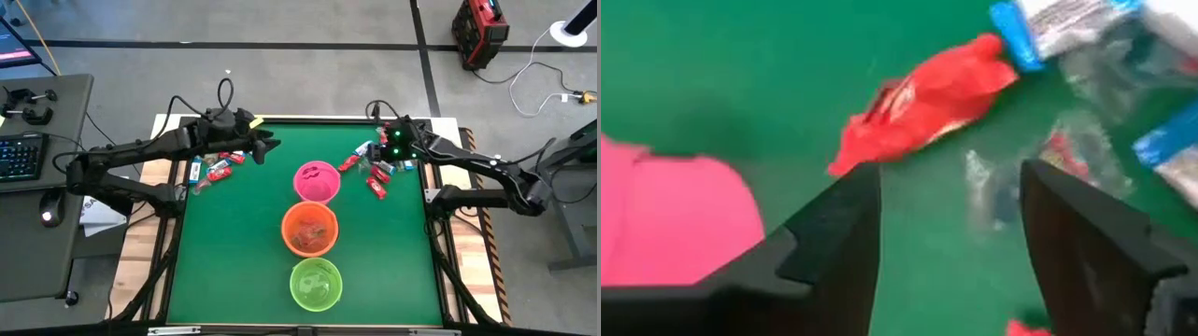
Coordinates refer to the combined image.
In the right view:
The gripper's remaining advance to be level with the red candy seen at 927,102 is 8.9 cm.
